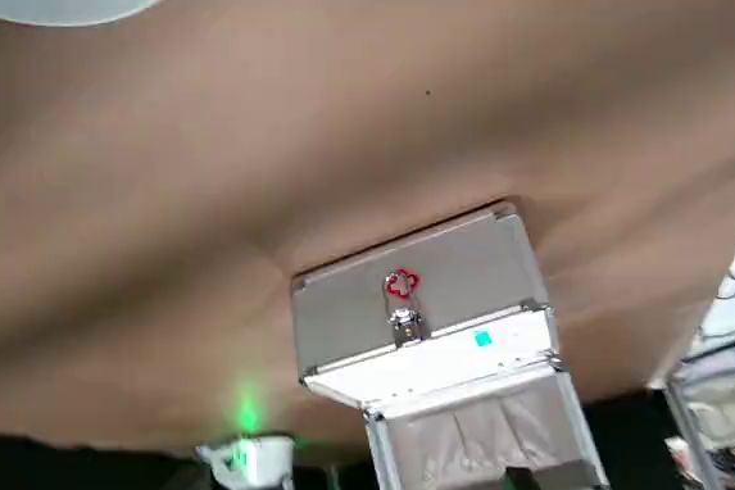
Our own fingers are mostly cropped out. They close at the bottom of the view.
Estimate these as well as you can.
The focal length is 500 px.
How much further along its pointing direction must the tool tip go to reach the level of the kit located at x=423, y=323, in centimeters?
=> ~30.6 cm.
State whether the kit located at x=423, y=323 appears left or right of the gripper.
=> Right.
